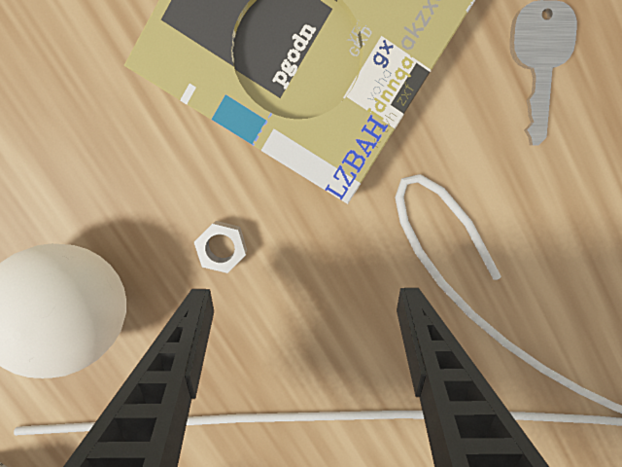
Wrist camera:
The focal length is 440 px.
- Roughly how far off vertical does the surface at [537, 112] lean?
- 90 deg
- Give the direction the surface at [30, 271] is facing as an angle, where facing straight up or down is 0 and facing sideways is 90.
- 50 deg
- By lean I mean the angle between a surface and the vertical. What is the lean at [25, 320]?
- 80 deg
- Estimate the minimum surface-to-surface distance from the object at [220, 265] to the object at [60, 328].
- 2.7 cm
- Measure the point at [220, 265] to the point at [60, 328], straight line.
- 5.3 cm
